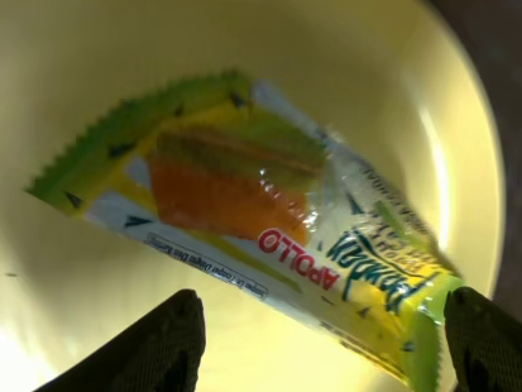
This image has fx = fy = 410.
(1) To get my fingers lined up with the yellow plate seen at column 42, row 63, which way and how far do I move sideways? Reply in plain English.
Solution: 2.2 inches to the left or so.
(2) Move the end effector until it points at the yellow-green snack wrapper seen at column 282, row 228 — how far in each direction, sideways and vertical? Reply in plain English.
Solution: I'd say 0.4 inches to the left and 0.2 inches up.
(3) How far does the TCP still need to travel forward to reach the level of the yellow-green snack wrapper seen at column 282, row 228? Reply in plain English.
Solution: Around 1.1 inches to go.
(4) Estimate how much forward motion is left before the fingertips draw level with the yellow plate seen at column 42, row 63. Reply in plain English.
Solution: Something like 0.5 inches.
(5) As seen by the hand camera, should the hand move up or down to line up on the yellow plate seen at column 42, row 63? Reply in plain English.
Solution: Shift up.
